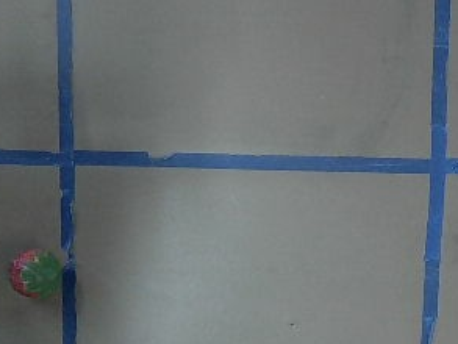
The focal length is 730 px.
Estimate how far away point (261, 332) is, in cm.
48.7
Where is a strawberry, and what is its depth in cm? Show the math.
Location: (36, 269)
Opposite edges: (10, 273), (61, 273)
Size in the image = 61 − 10 = 51 px
Actual size ≈ 3.1 cm
Depth = focal length × actual size ÷ size in the image = 730 × 3.1 ÷ 51 = 44.4 cm
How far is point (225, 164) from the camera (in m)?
0.474
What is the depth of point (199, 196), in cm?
47.7
